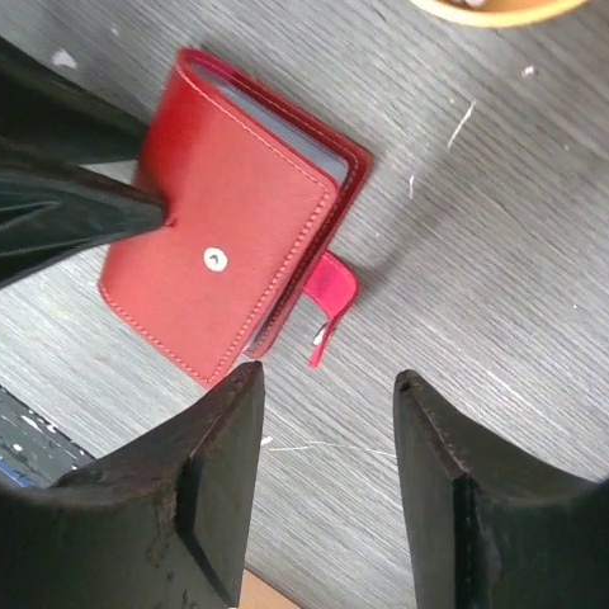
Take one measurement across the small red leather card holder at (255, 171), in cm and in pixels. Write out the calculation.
Real span ≈ 11.2 cm
Opposite edges: (189, 373), (294, 107)
Apparent span = √((294 − 189)² + (373 − 107)²) = 286 px
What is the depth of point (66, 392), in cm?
29.7
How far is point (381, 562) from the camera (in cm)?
28.3
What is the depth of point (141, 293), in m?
0.220
